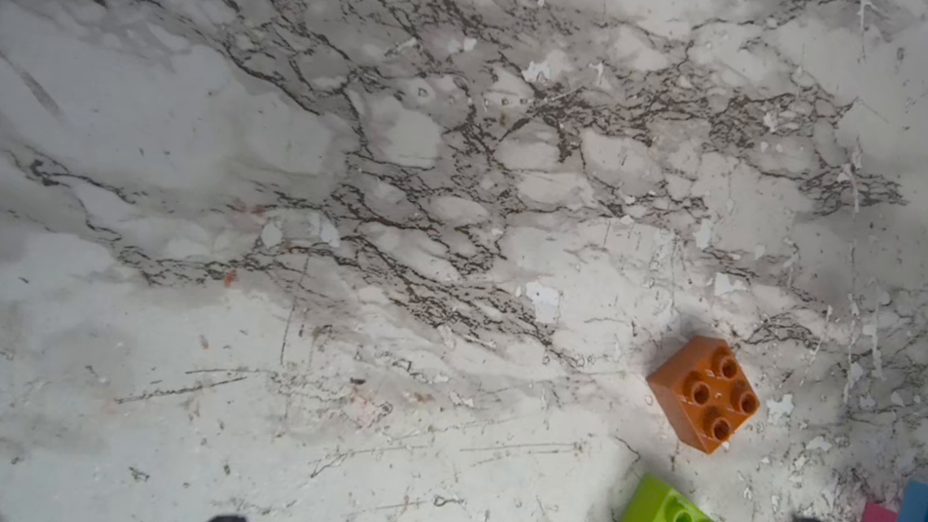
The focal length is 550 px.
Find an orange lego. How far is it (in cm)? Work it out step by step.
Location: (699, 385)
Edges: (671, 423), (738, 364)
Apparent size = sqrt((738 - 671)^2 + (423 - 364)^2) = 89 px
Real size: about 3.5 cm
Distance = focal length * real size / apparent size = 550 * 3.5 / 89 = 21.6 cm
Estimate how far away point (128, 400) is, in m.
0.178
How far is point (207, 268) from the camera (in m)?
0.188
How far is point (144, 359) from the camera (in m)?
0.180
